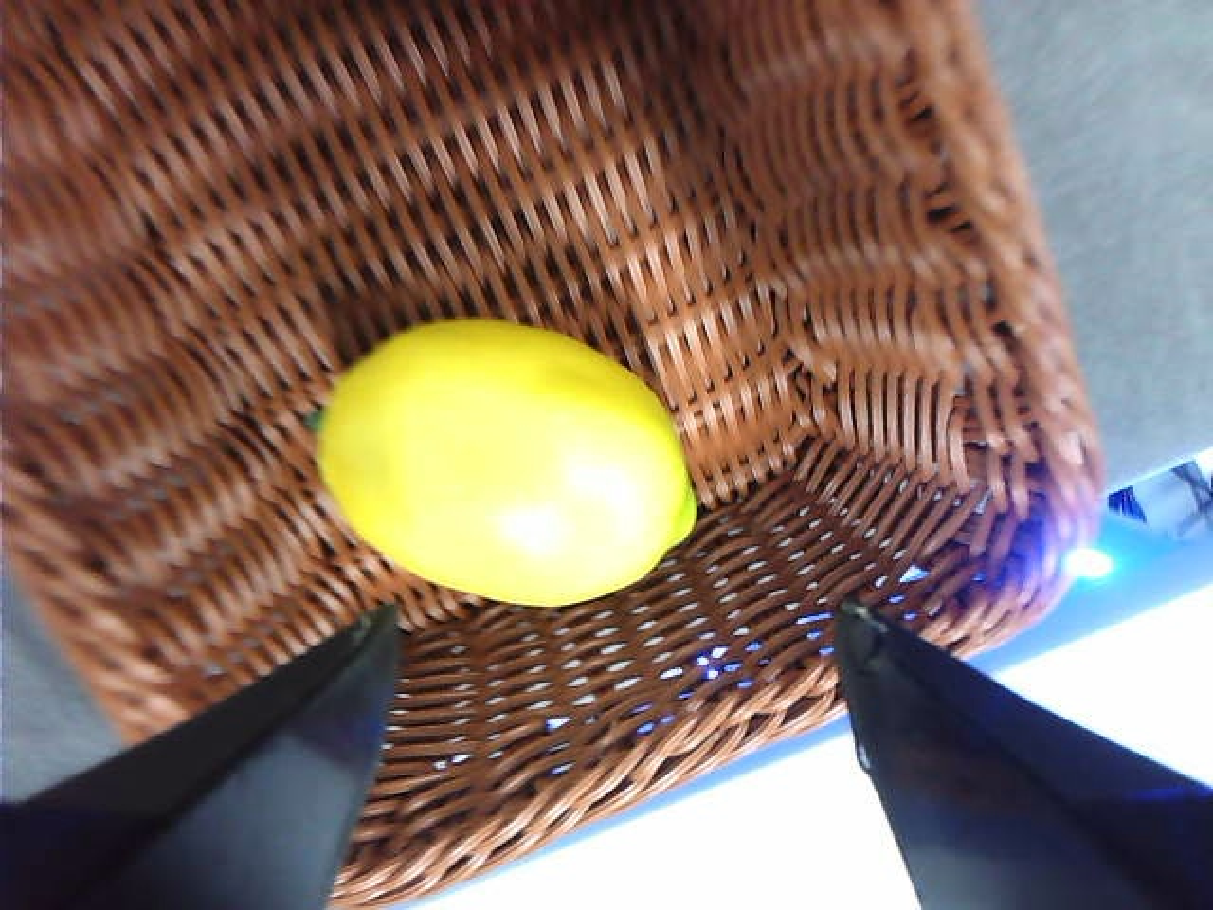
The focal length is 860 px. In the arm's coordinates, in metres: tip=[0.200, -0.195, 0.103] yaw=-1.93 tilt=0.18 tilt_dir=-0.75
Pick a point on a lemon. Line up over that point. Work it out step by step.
Lemon: at (503, 461)
Where the gripper would land: (607, 554)
Offset right in the picture ~ -0.020 m
Offset up in the picture ~ 0.019 m
Picture right, in the arm's axes = (cos(yaw), sin(yaw)) = (cos(-1.93), sin(-1.93)) = (-0.352, -0.936)
Picture up, in the arm's axes = (-sin(yaw), cos(yaw)) = (0.936, -0.352)
Move = offset right * picture right + offset up * picture up = -0.020 * (-0.352, -0.936) + 0.019 * (0.936, -0.352) = (0.025, 0.012) m
New position = tip + move = (0.200, -0.195) + (0.025, 0.012) = (0.225, -0.183) m
Length of the move = sqrt(0.025**2 + 0.012**2) = 0.028 m
Lined up before the move (within 0.02 m)? 0.028 >= 0.02, so no
